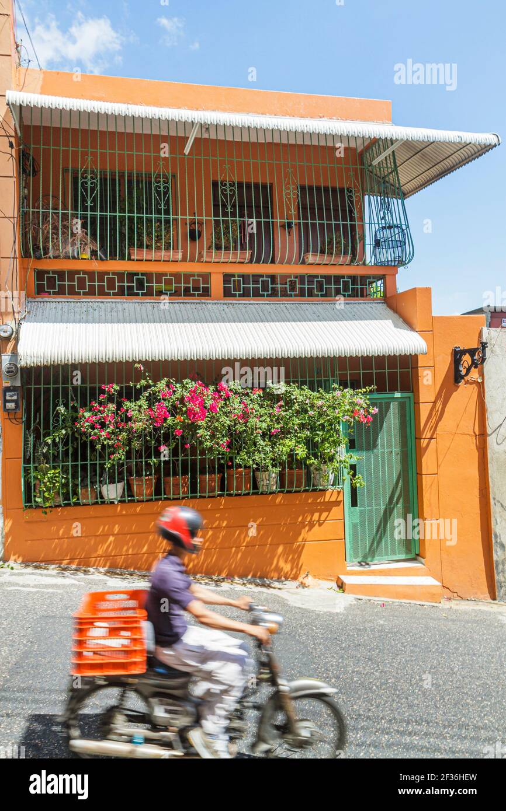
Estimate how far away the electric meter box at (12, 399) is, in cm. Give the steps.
Edge pixels: (11, 386), (11, 413)
True size ≈ 33.7 cm
Size in the image = 413 - 386 = 27 px
Focal length ≈ 570 px
Depth = focal length · true size / size in the image = 570 · 33.7 / 27 = 711.4 cm
